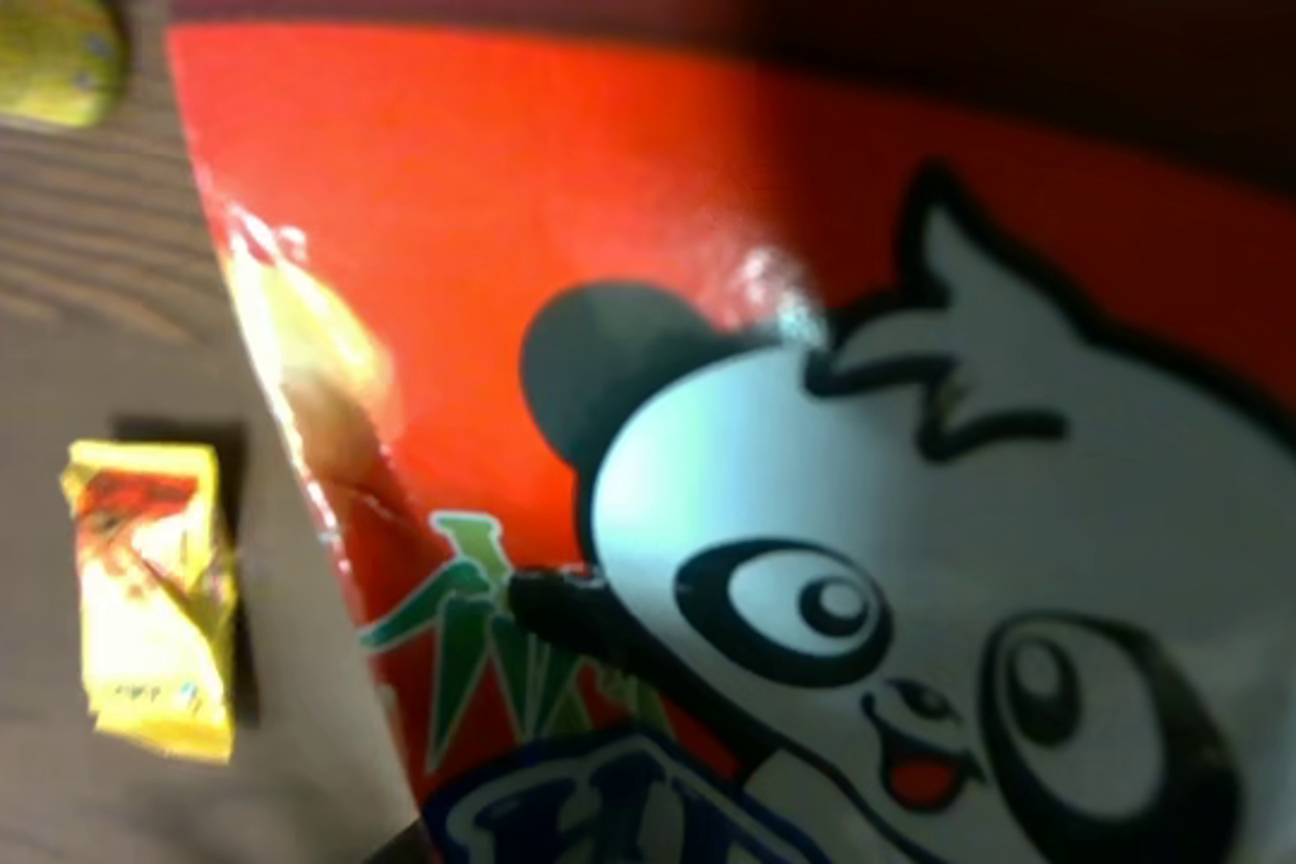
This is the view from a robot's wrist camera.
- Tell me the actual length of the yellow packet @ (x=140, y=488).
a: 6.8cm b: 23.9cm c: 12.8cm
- c
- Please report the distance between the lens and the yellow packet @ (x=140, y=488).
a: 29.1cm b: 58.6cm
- a
